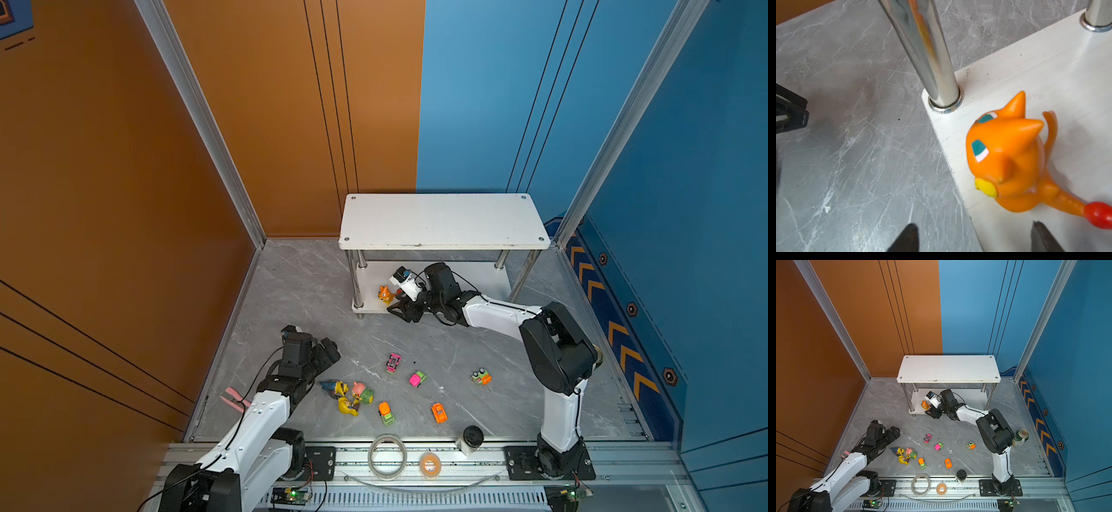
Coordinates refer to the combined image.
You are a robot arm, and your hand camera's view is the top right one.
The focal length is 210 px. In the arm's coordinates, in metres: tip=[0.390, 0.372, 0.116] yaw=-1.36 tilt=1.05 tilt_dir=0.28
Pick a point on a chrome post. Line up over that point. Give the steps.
Chrome post: pixel (922, 31)
Spot straight below the gripper: (980, 239)
Error right in the picture ≈ -0.024 m
Error up in the picture ≈ 0.094 m
Picture right, in the arm's axes = (cos(yaw), sin(yaw)) = (cos(-1.36), sin(-1.36)) = (0.209, -0.978)
Picture up, in the arm's axes = (-sin(yaw), cos(yaw)) = (0.978, 0.209)
Move = error right * picture right + error up * picture up = -0.024 * (0.209, -0.978) + 0.094 * (0.978, 0.209) = (0.087, 0.043) m
New position = tip + move = (0.390, 0.372) + (0.087, 0.043) = (0.477, 0.415) m
Length of the move = sqrt(0.087^2 + 0.043^2) = 0.097 m
Lined up to begin with (within 0.02 m)? 0.097 >= 0.02, so no
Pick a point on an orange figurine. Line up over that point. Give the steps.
Orange figurine: pixel (1006, 159)
Spot straight below the gripper: (980, 239)
Error right in the picture ≈ 0.017 m
Error up in the picture ≈ 0.023 m
Picture right, in the arm's axes = (cos(yaw), sin(yaw)) = (cos(-1.36), sin(-1.36)) = (0.209, -0.978)
Picture up, in the arm's axes = (-sin(yaw), cos(yaw)) = (0.978, 0.209)
Move = error right * picture right + error up * picture up = 0.017 * (0.209, -0.978) + 0.023 * (0.978, 0.209) = (0.026, -0.012) m
New position = tip + move = (0.390, 0.372) + (0.026, -0.012) = (0.416, 0.360) m
Length of the move = sqrt(0.026^2 + (-0.012)^2) = 0.029 m
Lined up to begin with (within 0.02 m)? 0.029 >= 0.02, so no
